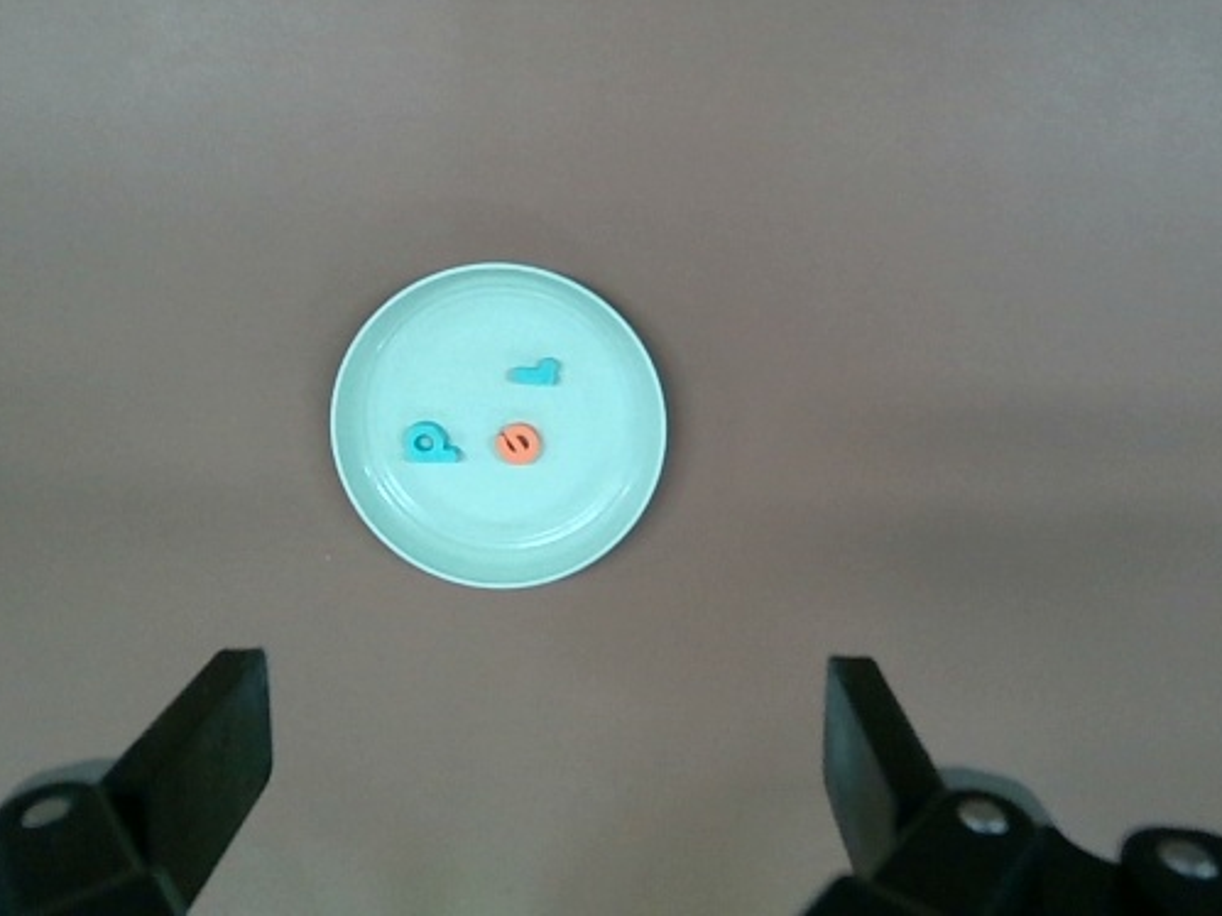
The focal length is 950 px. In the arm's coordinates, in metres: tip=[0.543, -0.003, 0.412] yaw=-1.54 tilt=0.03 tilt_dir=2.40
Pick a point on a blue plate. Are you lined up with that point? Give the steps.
Blue plate: at (495, 407)
Going straight down, the gripper lands at: (610, 337)
Error right in the image ≈ -0.069 m
Error up in the image ≈ -0.043 m
Image right, in the arm's axes = (cos(yaw), sin(yaw)) = (cos(-1.54), sin(-1.54)) = (0.031, -1.000)
Image up, in the arm's axes = (-sin(yaw), cos(yaw)) = (1.000, 0.031)
Move = error right × image right + error up × image up = -0.069 × (0.031, -1.000) + (-0.043) × (1.000, 0.031) = (-0.045, 0.068) m
Goal = tip + move = (0.543, -0.003) + (-0.045, 0.068) = (0.498, 0.065) m
Length of the move = √((-0.045)² + 0.068²) = 0.082 m
Lined up (within 0.02 m)? 0.082 ≥ 0.02, so no
